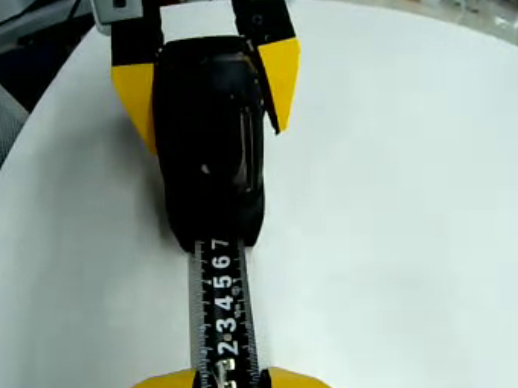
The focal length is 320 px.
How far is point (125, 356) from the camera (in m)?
0.130
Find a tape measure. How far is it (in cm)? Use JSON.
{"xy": [226, 362], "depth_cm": 11.4}
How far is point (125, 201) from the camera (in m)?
0.186
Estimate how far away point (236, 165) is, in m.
0.129
